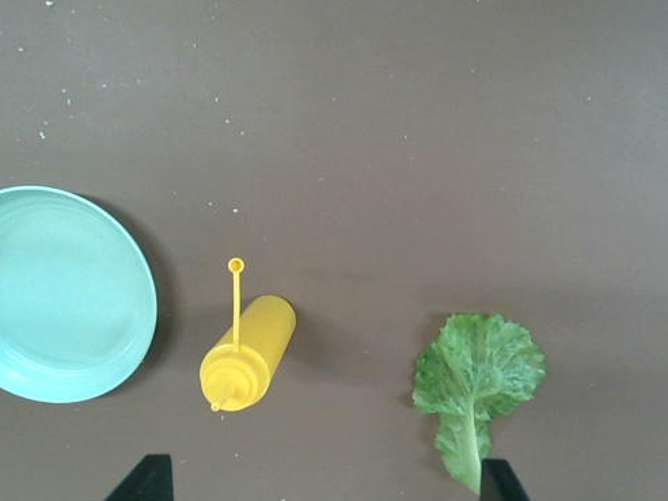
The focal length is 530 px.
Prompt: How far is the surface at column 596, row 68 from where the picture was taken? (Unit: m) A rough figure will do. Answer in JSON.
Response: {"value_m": 0.44}

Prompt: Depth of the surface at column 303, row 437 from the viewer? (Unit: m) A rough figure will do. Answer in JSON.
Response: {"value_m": 0.51}

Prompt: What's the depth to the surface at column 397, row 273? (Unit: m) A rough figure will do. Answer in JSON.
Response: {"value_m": 0.48}

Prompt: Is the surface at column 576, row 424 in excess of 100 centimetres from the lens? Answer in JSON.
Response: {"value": false}

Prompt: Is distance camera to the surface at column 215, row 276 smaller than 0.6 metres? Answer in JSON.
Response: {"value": true}

